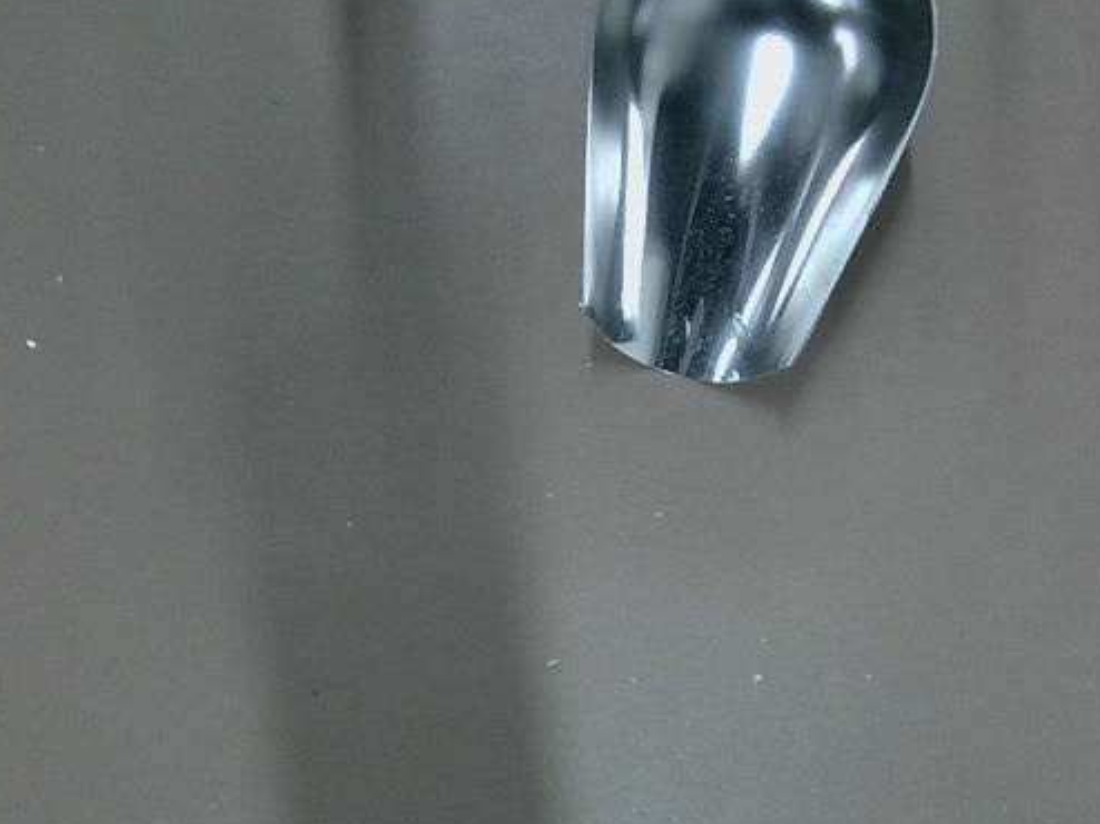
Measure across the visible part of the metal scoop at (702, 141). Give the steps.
Real size ~ 9.1 cm
Edges: (588, 137), (902, 149)
Apparent size = sqrt((902 - 588)**2 + (149 - 137)**2) = 314 px
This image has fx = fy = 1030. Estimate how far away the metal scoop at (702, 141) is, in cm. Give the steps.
Distance = focal length * real size / apparent size = 1030 * 9.1 / 314 = 29.9 cm
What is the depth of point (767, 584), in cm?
33.4
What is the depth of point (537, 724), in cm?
33.8
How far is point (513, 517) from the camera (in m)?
0.33
